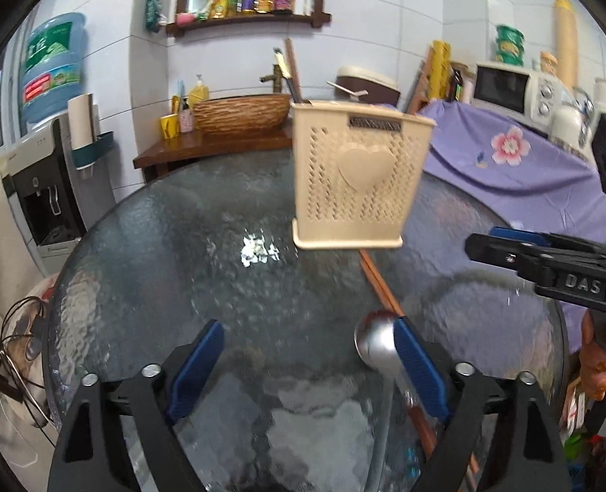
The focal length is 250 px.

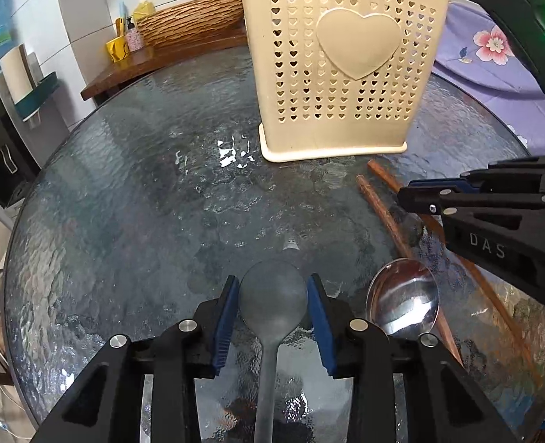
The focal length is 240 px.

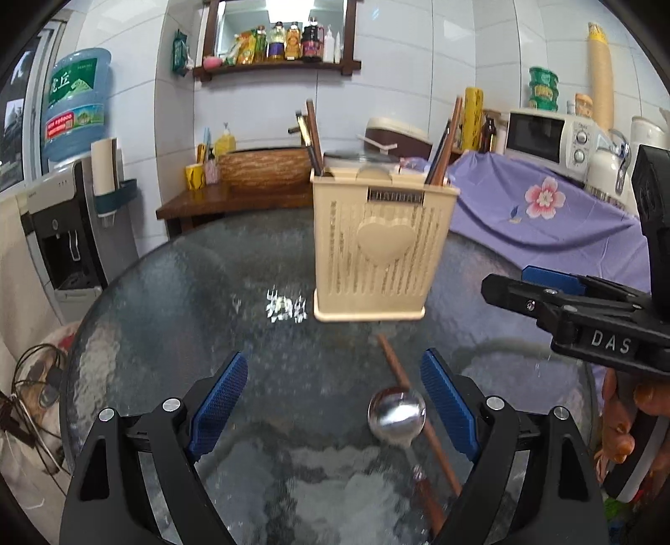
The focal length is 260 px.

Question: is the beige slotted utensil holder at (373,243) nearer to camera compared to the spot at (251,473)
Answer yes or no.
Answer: no

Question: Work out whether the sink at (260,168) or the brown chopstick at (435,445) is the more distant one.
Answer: the sink

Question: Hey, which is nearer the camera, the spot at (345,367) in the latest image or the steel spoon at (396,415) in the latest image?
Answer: the steel spoon at (396,415) in the latest image

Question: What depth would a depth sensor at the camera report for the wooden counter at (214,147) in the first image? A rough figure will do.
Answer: approximately 0.72 meters

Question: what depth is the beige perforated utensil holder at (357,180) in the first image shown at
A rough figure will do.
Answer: approximately 0.23 meters

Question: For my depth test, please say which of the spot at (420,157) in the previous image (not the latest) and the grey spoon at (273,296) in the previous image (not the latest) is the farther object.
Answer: the spot at (420,157) in the previous image (not the latest)

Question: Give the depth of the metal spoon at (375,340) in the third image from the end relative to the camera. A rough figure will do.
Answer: approximately 0.16 meters

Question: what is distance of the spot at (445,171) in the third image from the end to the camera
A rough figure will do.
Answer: approximately 0.70 meters

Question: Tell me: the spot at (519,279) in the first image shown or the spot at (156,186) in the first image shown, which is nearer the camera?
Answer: the spot at (519,279) in the first image shown

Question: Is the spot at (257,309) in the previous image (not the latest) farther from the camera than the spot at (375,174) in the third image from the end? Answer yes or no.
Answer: no

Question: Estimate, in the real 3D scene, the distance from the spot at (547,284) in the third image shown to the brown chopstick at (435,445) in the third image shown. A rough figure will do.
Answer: approximately 0.16 meters

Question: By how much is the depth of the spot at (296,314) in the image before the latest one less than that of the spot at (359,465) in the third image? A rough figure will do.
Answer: 0.03 meters

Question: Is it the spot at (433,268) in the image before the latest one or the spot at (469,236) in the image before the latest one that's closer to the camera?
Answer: the spot at (469,236) in the image before the latest one

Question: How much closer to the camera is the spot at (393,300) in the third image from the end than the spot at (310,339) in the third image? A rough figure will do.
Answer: 0.06 meters

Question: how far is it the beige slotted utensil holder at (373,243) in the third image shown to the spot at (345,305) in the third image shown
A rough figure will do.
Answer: approximately 0.08 meters

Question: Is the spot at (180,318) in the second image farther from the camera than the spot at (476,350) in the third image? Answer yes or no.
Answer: no

